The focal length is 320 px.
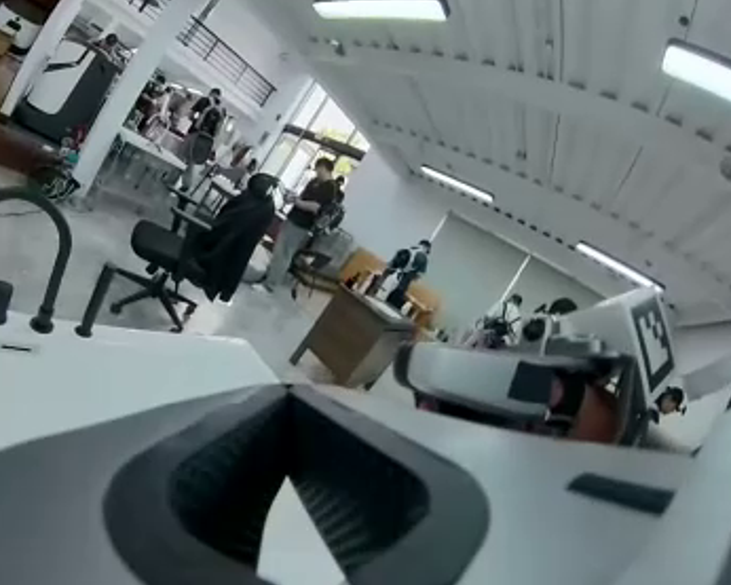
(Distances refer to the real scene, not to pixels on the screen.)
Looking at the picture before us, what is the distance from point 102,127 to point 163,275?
1521 millimetres

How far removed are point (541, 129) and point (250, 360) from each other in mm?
2708

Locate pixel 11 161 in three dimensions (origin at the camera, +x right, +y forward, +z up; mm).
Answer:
(-2614, 1324, 890)

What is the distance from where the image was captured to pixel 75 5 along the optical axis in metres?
1.186

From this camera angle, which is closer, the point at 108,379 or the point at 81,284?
the point at 108,379

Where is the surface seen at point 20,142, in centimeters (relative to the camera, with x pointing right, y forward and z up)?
(-253.2, 131.4, 103.7)

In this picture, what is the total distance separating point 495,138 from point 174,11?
3135mm

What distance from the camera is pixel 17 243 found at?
105.6cm

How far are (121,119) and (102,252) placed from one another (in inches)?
47.29

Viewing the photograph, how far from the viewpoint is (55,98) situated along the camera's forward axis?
1.529m

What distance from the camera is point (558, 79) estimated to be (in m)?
1.697

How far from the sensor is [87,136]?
5.946 feet

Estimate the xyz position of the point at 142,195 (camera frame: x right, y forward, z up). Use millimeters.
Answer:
(-2033, 2368, 856)

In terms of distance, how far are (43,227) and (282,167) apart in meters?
3.026

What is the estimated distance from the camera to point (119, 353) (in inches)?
22.83

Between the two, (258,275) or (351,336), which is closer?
(351,336)

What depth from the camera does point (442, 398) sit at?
16.0 centimetres

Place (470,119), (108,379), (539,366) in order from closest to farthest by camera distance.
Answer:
(539,366) → (108,379) → (470,119)

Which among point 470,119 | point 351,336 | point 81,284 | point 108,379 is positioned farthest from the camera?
point 470,119

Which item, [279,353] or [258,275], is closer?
[279,353]

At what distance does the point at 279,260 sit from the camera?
3.128 metres

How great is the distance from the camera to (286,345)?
2.356 meters

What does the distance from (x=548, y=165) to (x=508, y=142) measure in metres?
0.431
